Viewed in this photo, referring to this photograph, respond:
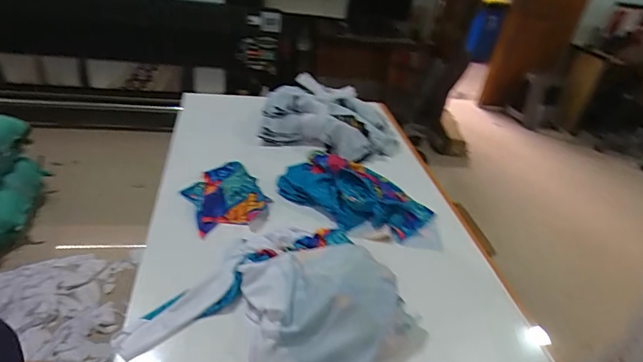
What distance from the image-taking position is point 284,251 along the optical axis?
84.5cm

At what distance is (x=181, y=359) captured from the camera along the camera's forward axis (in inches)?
27.20

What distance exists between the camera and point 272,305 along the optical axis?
72.5 cm

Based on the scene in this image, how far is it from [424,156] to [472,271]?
1996 millimetres

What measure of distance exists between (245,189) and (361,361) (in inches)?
21.71

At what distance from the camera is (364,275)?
0.76 meters

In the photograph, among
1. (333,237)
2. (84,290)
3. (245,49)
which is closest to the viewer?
(333,237)

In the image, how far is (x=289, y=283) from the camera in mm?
779

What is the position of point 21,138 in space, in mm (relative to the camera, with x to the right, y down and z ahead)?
(-1553, -218, 2107)

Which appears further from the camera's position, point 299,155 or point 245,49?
point 245,49

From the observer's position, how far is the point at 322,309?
70.9 cm

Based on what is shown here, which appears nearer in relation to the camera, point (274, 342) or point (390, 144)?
point (274, 342)

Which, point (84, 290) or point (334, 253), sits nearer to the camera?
point (334, 253)

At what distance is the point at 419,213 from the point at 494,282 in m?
0.24

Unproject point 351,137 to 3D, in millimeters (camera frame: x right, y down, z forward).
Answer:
(90, -129, 1219)

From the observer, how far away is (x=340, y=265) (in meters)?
0.77

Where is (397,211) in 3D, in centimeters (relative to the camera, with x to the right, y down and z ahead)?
(19.1, 7.7, 102.7)

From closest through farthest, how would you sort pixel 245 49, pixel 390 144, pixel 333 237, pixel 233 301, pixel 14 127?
pixel 233 301, pixel 333 237, pixel 390 144, pixel 14 127, pixel 245 49

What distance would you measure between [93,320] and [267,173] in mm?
928

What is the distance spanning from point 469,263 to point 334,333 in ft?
1.40

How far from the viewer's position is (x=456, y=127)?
2.66m

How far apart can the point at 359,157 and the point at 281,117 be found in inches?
10.81

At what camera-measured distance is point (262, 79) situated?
2.77 meters
